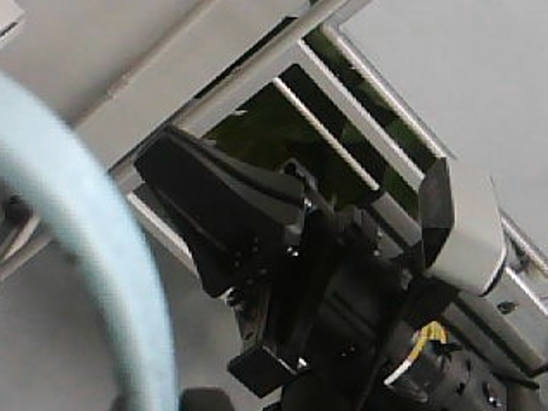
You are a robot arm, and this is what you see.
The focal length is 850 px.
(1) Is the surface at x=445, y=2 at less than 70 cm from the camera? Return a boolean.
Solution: False
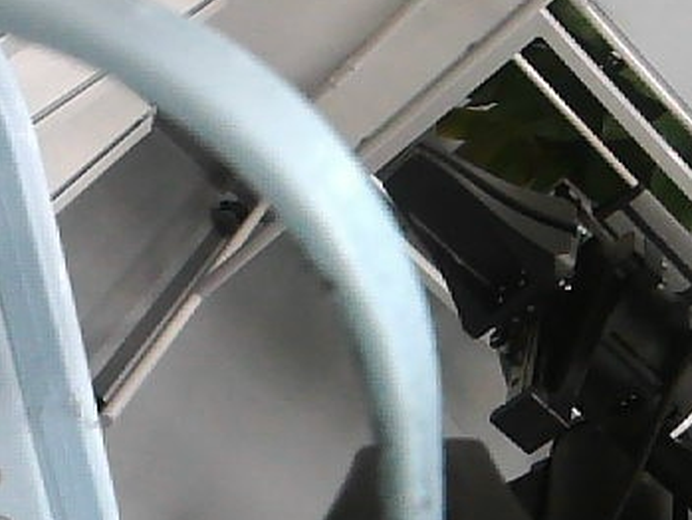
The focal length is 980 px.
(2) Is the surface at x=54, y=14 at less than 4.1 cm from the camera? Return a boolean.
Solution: False
